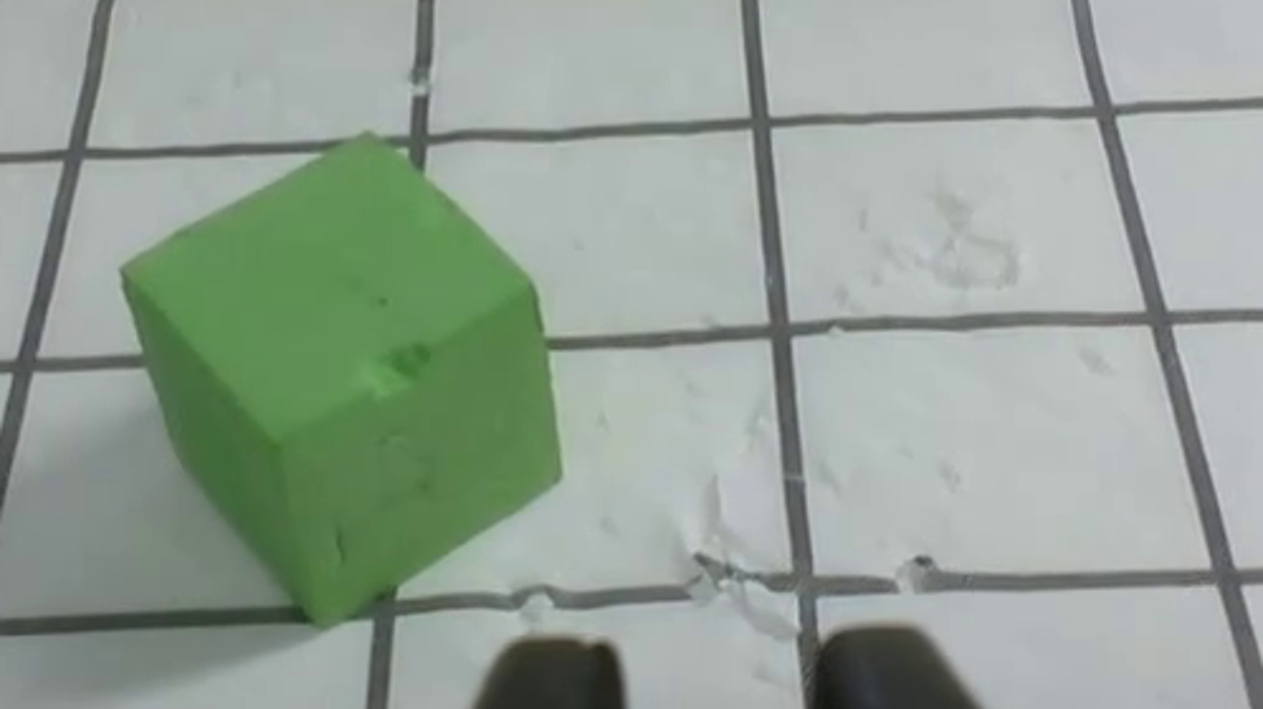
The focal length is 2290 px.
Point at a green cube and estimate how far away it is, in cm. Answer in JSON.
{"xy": [337, 325], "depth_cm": 24.6}
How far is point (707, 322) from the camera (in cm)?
29.3
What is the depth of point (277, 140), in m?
0.322
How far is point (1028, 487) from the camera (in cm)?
27.1
